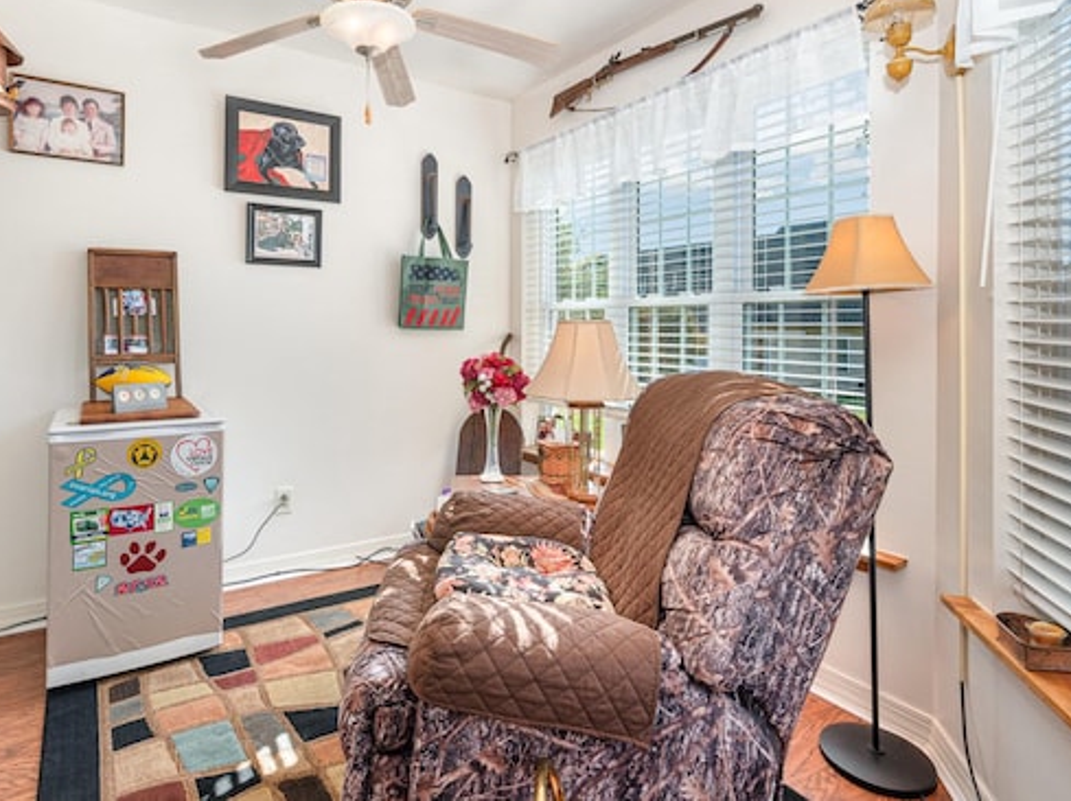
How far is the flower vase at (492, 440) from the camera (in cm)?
246.9
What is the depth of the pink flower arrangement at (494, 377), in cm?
245.7
